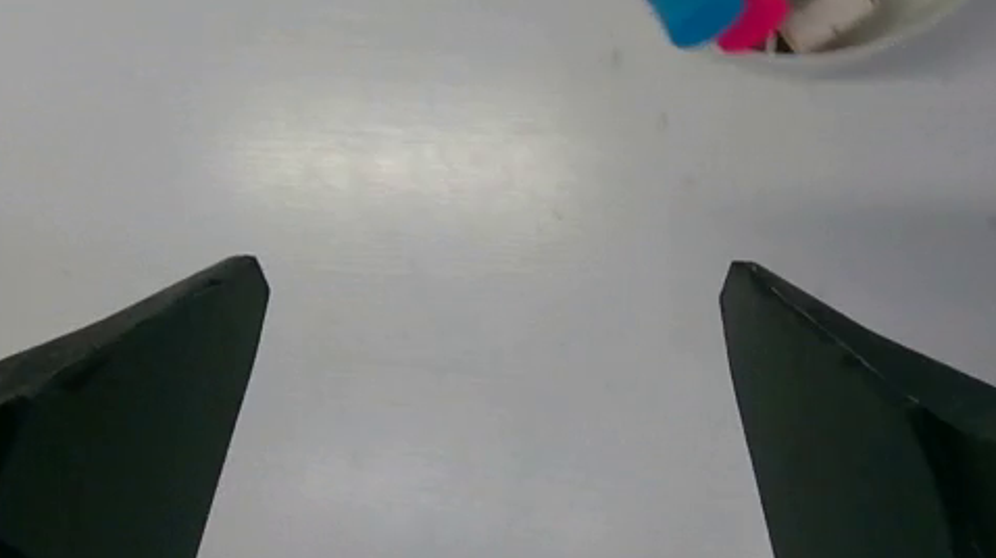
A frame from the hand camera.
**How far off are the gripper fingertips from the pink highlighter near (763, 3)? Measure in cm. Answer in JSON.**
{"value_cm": 16.3}

